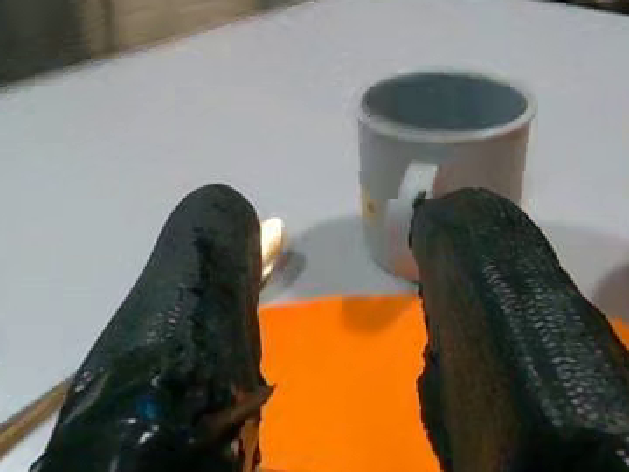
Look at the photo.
Q1. camera-to-spot at pixel (23, 378) minus camera-to-spot at pixel (558, 336), in cm? Roughly is fine.
A1. 24

Q2. Compute the depth of the spot at pixel (168, 273) in camera coordinates. (Unit: cm) Roughly is fine.
A2. 7

Q3. Which object, the spot at pixel (364, 140) or the spot at pixel (362, 0), has more distance to the camera?
A3. spot at pixel (362, 0)

